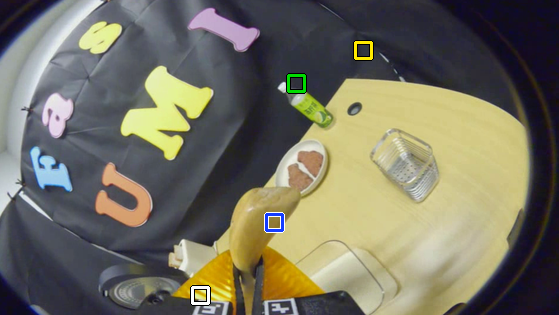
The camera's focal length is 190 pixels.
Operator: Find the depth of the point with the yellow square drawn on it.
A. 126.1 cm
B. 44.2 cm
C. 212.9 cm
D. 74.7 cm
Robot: D
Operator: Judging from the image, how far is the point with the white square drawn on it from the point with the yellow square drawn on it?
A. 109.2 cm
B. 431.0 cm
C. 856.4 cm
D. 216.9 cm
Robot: A
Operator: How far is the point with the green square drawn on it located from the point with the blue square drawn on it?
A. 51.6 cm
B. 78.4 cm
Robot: B
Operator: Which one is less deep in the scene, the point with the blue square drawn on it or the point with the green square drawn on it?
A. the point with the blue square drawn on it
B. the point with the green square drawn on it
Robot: A
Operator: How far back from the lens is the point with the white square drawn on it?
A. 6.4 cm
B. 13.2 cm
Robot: A
